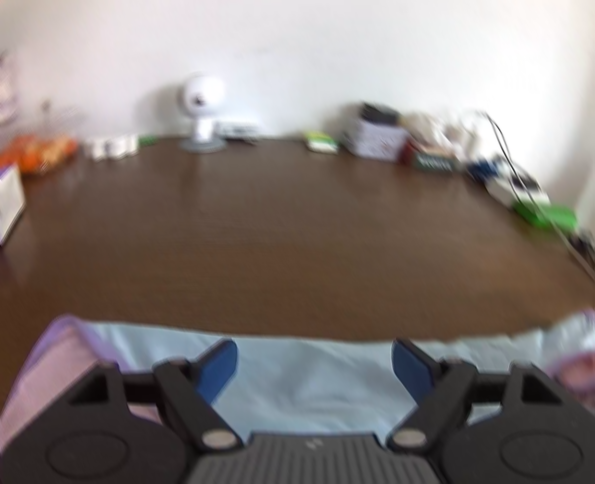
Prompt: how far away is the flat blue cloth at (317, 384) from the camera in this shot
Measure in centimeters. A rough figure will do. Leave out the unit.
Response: 20

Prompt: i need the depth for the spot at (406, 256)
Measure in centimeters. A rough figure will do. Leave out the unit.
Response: 34

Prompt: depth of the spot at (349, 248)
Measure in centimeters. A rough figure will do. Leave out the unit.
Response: 34

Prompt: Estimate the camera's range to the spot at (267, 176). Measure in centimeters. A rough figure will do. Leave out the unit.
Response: 47

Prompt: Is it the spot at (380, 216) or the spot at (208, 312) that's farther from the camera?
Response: spot at (380, 216)

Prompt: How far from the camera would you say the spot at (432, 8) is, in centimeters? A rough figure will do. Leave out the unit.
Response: 50

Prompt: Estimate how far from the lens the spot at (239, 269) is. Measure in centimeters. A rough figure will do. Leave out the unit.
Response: 29

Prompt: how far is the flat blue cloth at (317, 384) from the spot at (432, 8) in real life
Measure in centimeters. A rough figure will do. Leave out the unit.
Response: 70

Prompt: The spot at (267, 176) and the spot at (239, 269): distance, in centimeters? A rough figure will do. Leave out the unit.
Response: 21

